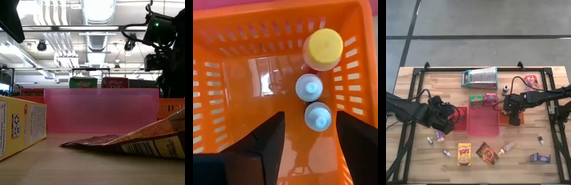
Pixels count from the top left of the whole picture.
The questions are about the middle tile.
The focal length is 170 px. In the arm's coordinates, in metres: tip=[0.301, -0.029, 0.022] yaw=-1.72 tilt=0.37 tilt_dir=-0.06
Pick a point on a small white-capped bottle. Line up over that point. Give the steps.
Small white-capped bottle: pixel (318, 115)
Going straight down, the gripper lands at: (314, 119)
Offset right in the image ≈ 0.002 m
Offset up in the image ≈ 0.004 m
Image right, in the arm's axes = (cos(yaw), sin(yaw)) = (cos(-1.72), sin(-1.72)) = (-0.149, -0.989)
Image up, in the arm's axes = (-sin(yaw), cos(yaw)) = (0.989, -0.149)
Move = offset right * image right + offset up * image up = 0.002 * (-0.149, -0.989) + 0.004 * (0.989, -0.149) = (0.004, -0.003) m
Goal = tip + move = (0.301, -0.029) + (0.004, -0.003) = (0.305, -0.032) m
Distance to move = sqrt(0.004^2 + (-0.003)^2) = 0.005 m
Lined up to begin with (within 0.02 m)? 0.005 < 0.02, so yes
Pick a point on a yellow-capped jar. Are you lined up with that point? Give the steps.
Yellow-capped jar: pixel (324, 49)
Going straight down, the gripper lands at: (314, 119)
Offset right in the image ≈ 0.003 m
Offset up in the image ≈ 0.037 m
Image right, in the arm's axes = (cos(yaw), sin(yaw)) = (cos(-1.72), sin(-1.72)) = (-0.149, -0.989)
Image up, in the arm's axes = (-sin(yaw), cos(yaw)) = (0.989, -0.149)
Move = offset right * image right + offset up * image up = 0.003 * (-0.149, -0.989) + 0.037 * (0.989, -0.149) = (0.036, -0.008) m
Goal = tip + move = (0.301, -0.029) + (0.036, -0.008) = (0.337, -0.037) m
Distance to move = sqrt(0.036^2 + (-0.008)^2) = 0.037 m
Lined up (within 0.02 m)? 0.037 >= 0.02, so no
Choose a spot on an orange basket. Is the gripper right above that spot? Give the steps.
Orange basket: pixel (197, 77)
Going straight down, the gripper lands at: (314, 119)
Offset right in the image ≈ -0.076 m
Offset up in the image ≈ 0.028 m
Image right, in the arm's axes = (cos(yaw), sin(yaw)) = (cos(-1.72), sin(-1.72)) = (-0.149, -0.989)
Image up, in the arm's axes = (-sin(yaw), cos(yaw)) = (0.989, -0.149)
Move = offset right * image right + offset up * image up = -0.076 * (-0.149, -0.989) + 0.028 * (0.989, -0.149) = (0.039, 0.071) m
Goal = tip + move = (0.301, -0.029) + (0.039, 0.071) = (0.340, 0.042) m
Distance to move = sqrt(0.039^2 + 0.071^2) = 0.081 m
Lined up (within 0.02 m)? 0.081 >= 0.02, so no
